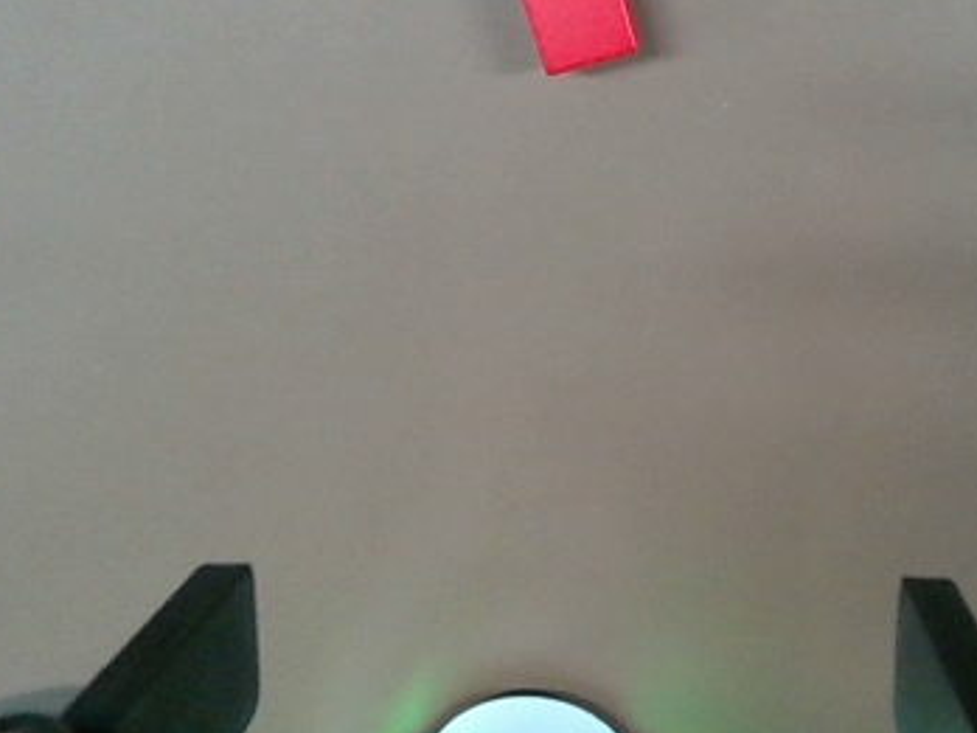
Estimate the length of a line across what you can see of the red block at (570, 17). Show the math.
Real size: about 5.0 cm
Endpoints: (531, 29), (626, 2)
Size in pixels = sqrt((626 - 531)^2 + (29 - 2)^2) = 99 px
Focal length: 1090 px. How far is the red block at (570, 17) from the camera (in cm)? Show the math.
Distance from the camera = focal length * real size / size in pixels = 1090 * 5.0 / 99 = 55.1 cm
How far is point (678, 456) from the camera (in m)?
0.67
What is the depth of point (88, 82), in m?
0.61
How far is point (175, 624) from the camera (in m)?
0.13
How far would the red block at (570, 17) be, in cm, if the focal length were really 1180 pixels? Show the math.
Distance from the camera = focal length * real size / size in pixels = 1180 * 5.0 / 99 = 59.6 cm
